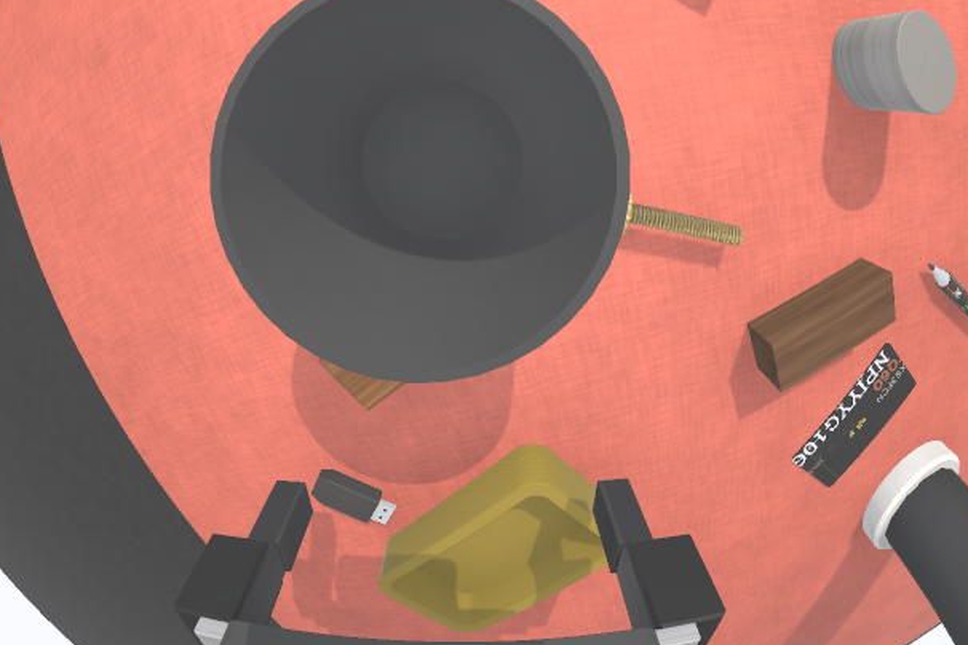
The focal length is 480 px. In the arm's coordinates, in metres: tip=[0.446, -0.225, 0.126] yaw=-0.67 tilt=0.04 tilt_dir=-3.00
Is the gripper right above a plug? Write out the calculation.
Plug: pixel (352, 497)
Going straight down, the gripper lands at: (457, 422)
Gap right in the picture ≈ -0.052 m
Gap up in the picture ≈ -0.040 m
Picture right, in the arm's axes = (cos(yaw), sin(yaw)) = (cos(-0.67), sin(-0.67)) = (0.784, -0.621)
Picture up, in the arm's axes = (-sin(yaw), cos(yaw)) = (0.621, 0.784)
Move = gap right × picture right + gap up × picture up = -0.052 × (0.784, -0.621) + (-0.040) × (0.621, 0.784) = (-0.066, 0.001) m
Target = tip + move = (0.446, -0.225) + (-0.066, 0.001) = (0.380, -0.224) m
Length of the move = √((-0.066)² + 0.001²) = 0.066 m
Lined up (within 0.02 m)? 0.066 ≥ 0.02, so no
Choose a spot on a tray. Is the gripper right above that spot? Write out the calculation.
Tray: pixel (500, 550)
Going straight down, the gripper lands at: (457, 422)
Gap right in the picture ≈ 0.021 m
Gap up in the picture ≈ -0.084 m
Picture right, in the arm's axes = (cos(yaw), sin(yaw)) = (cos(-0.67), sin(-0.67)) = (0.784, -0.621)
Picture up, in the arm's axes = (-sin(yaw), cos(yaw)) = (0.621, 0.784)
Move = gap right × picture right + gap up × picture up = 0.021 × (0.784, -0.621) + (-0.084) × (0.621, 0.784) = (-0.036, -0.079) m
Target = tip + move = (0.446, -0.225) + (-0.036, -0.079) = (0.410, -0.304) m
Length of the move = √((-0.036)² + (-0.079)²) = 0.087 m
Lined up (within 0.02 m)? 0.087 ≥ 0.02, so no
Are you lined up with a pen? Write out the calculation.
Pen: pixel (957, 294)
Going straight down, the gripper lands at: (457, 422)
Gap right in the picture ≈ 0.276 m
Gap up in the picture ≈ 0.068 m
Picture right, in the arm's axes = (cos(yaw), sin(yaw)) = (cos(-0.67), sin(-0.67)) = (0.784, -0.621)
Picture up, in the arm's axes = (-sin(yaw), cos(yaw)) = (0.621, 0.784)
Move = gap right × picture right + gap up × picture up = 0.276 × (0.784, -0.621) + 0.068 × (0.621, 0.784) = (0.259, -0.118) m
Target = tip + move = (0.446, -0.225) + (0.259, -0.118) = (0.705, -0.343) m
Length of the move = √(0.259² + (-0.118)²) = 0.285 m
Lined up (within 0.02 m)? 0.285 ≥ 0.02, so no
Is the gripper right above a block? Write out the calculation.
Block: pixel (823, 323)
Going straight down, the gripper lands at: (457, 422)
Gap right in the picture ≈ 0.155 m
Gap up in the picture ≈ 0.057 m
Picture right, in the arm's axes = (cos(yaw), sin(yaw)) = (cos(-0.67), sin(-0.67)) = (0.784, -0.621)
Picture up, in the arm's axes = (-sin(yaw), cos(yaw)) = (0.621, 0.784)
Move = gap right × picture right + gap up × picture up = 0.155 × (0.784, -0.621) + 0.057 × (0.621, 0.784) = (0.157, -0.052) m
Target = tip + move = (0.446, -0.225) + (0.157, -0.052) = (0.603, -0.277) m
Length of the move = √(0.157² + (-0.052)²) = 0.165 m
Lined up (within 0.02 m)? 0.165 ≥ 0.02, so no
